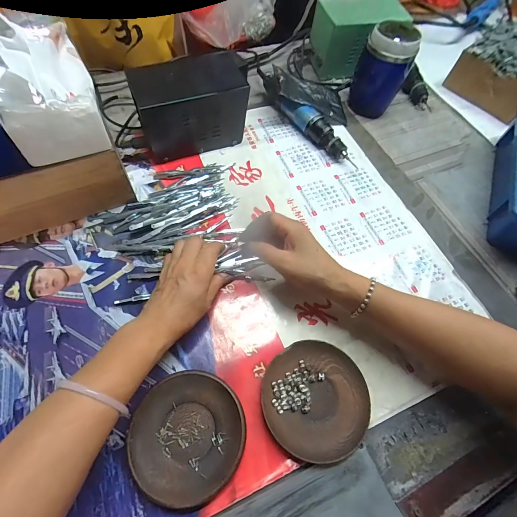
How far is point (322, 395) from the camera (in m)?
0.309
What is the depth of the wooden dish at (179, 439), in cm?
29.4
